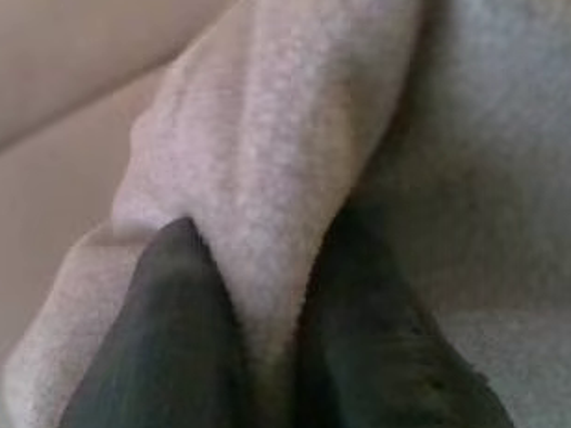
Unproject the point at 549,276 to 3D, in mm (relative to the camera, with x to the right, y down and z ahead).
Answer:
(29, 7, 89)

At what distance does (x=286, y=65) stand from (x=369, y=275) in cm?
2.1

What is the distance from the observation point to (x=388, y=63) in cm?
7.3

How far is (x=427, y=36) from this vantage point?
0.076m

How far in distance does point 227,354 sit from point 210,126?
0.024 meters

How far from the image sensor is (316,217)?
71 mm

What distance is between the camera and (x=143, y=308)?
67 millimetres

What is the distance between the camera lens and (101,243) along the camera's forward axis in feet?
0.362

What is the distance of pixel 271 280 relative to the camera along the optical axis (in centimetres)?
7.0

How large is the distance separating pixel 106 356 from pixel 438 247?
0.042 metres

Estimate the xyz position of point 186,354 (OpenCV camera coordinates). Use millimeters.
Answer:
(-8, 12, 63)

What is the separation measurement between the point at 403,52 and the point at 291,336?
1.14 inches

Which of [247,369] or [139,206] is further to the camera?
[139,206]

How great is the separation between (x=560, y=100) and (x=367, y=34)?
0.021m

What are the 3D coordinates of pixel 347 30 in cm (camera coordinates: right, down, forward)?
(0.6, -1.7, 7.0)

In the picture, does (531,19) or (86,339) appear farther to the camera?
(86,339)

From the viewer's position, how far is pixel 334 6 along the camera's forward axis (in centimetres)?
7.1

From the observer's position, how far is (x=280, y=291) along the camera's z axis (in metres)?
0.070

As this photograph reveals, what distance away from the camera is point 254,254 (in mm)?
71
